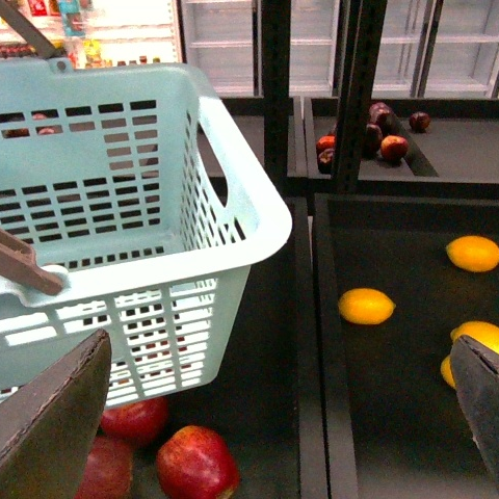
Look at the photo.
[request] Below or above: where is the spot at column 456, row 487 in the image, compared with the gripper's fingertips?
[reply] below
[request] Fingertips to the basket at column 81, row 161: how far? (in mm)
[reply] roughly 384 mm
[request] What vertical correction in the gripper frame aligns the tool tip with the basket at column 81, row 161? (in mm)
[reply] 59 mm down
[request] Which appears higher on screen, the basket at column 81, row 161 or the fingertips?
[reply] the basket at column 81, row 161
